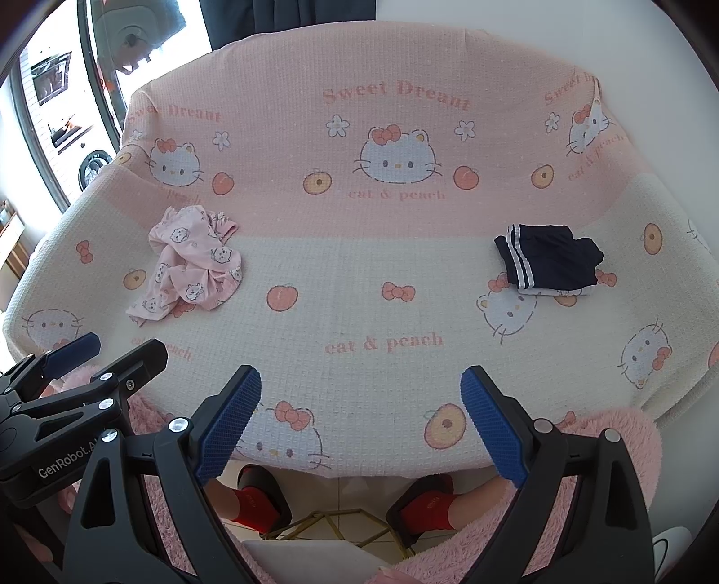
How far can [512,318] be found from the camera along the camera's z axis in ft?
1.195

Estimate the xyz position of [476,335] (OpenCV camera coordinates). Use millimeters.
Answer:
(169, 56, 358)

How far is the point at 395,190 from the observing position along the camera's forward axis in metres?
0.519

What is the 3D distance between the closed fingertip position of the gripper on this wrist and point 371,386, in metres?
0.213

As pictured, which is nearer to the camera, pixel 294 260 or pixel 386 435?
pixel 386 435

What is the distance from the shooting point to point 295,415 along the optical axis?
307 mm

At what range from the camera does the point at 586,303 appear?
0.361 metres

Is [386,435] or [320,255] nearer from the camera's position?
[386,435]

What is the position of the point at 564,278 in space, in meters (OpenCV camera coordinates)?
(0.343, -0.027, 0.358)

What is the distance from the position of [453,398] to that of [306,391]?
0.601ft

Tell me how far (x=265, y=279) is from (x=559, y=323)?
0.480 m

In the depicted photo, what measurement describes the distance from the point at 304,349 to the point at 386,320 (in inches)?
4.69

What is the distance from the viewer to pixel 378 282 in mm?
419

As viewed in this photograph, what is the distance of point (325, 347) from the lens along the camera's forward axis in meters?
0.361

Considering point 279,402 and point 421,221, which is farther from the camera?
point 421,221

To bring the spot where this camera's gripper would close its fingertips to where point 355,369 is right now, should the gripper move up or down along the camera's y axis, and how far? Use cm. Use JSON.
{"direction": "down", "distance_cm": 5.6}

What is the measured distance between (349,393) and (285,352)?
0.103 m

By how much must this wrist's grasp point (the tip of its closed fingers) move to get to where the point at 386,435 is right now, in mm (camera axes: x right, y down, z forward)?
(36, 126, 163)

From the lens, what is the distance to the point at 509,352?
1.101 ft

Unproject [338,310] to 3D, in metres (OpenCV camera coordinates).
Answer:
(-0.024, 0.022, 0.394)

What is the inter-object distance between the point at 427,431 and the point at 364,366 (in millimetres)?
114

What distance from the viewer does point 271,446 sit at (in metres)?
0.283

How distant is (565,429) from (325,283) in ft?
1.360

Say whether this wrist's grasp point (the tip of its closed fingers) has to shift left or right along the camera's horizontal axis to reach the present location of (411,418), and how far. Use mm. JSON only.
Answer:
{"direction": "right", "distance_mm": 66}

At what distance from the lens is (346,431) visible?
0.295 meters
